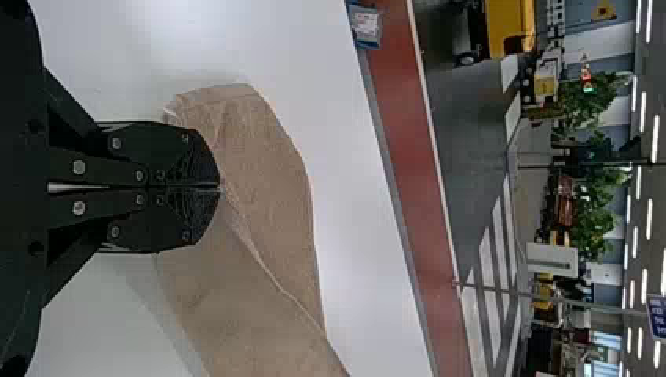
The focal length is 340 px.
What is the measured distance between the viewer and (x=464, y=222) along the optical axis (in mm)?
4005

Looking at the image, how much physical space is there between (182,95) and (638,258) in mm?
13093

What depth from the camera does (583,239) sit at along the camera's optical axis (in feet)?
29.678

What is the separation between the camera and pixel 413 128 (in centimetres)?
282.2

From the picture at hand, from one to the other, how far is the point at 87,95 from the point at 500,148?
635.4 centimetres

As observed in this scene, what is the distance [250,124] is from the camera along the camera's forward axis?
0.392 meters

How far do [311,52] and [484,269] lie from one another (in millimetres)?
4978

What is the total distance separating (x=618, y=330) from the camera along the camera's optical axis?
30.147 ft

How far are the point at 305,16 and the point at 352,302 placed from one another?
450 mm

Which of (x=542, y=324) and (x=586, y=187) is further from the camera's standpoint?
(x=586, y=187)

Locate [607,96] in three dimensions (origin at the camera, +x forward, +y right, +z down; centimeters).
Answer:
(773.3, 629.3, -208.0)

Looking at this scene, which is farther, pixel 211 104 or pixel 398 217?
pixel 398 217

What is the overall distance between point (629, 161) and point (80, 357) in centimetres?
719.7

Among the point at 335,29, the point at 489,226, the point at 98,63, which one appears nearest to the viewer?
the point at 98,63

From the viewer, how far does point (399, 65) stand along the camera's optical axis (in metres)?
2.604

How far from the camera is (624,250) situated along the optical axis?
1058.0 cm

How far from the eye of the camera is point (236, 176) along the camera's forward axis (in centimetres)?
37.8

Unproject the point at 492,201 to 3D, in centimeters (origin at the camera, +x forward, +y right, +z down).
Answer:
(522.2, 245.3, 22.8)

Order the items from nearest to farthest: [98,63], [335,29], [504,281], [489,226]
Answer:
1. [98,63]
2. [335,29]
3. [489,226]
4. [504,281]

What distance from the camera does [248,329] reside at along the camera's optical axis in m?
0.381

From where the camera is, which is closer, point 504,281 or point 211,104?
point 211,104

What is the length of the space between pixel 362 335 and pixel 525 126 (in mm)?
8392

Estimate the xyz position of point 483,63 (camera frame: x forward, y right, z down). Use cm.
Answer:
(484.0, 214.4, -176.8)
